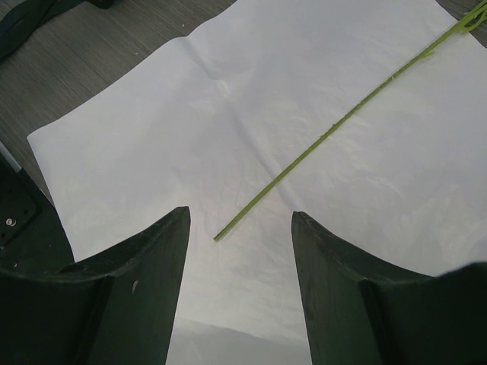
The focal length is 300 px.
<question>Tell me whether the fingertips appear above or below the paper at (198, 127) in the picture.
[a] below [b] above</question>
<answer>a</answer>
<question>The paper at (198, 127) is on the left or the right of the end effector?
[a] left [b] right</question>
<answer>a</answer>
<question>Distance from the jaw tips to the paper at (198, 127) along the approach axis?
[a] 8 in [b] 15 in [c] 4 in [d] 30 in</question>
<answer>a</answer>
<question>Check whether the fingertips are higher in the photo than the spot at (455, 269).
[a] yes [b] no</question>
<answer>a</answer>
